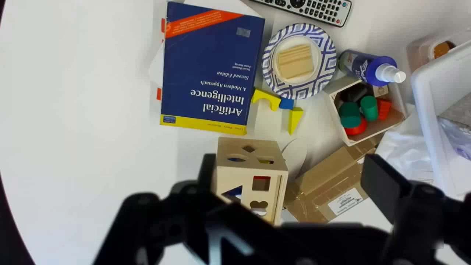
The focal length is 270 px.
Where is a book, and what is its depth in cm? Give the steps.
Pixel: (213, 37)
Edge pixels: (164, 63), (254, 77)
Apparent size = sqrt((254 - 164)**2 + (77 - 63)**2) = 91 px
Actual size ~ 17.9 cm
Depth = focal length * actual size / apparent size = 270 * 17.9 / 91 = 53.1 cm
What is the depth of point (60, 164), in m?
0.64
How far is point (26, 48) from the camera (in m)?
0.54
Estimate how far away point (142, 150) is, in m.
0.64
